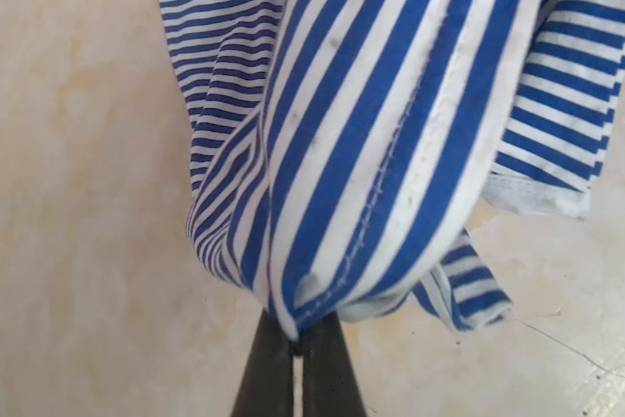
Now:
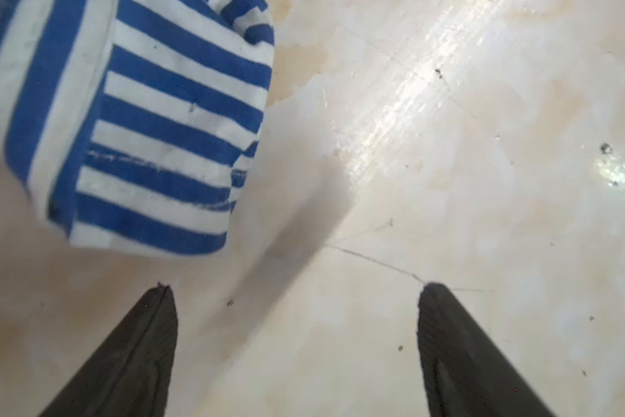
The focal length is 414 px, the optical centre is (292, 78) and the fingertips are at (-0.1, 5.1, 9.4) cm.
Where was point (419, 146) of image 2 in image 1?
[570, 262]
